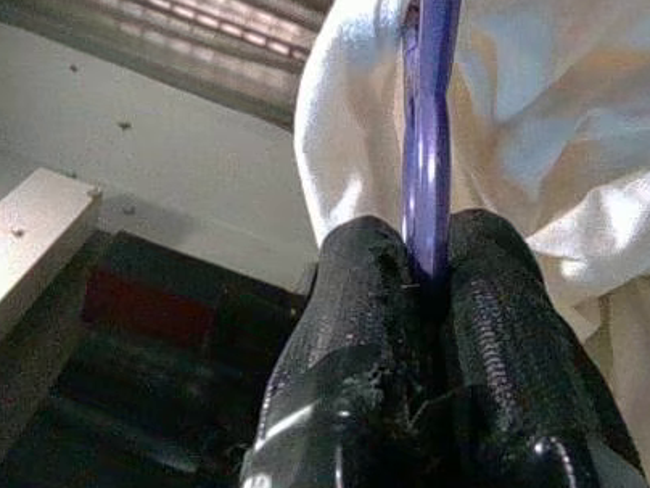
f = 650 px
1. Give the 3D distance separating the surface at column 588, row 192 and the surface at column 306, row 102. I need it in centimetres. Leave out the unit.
12.2
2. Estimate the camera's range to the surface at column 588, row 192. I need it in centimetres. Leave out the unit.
21.3
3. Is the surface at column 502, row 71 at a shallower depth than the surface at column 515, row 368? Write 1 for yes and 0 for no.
0
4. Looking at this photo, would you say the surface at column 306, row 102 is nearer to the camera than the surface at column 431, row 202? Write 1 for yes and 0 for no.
0
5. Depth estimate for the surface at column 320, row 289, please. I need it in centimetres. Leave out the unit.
7.6
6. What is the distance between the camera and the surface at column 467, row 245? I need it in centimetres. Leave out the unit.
8.1
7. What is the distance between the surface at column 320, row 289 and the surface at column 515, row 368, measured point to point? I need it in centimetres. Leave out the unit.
2.4
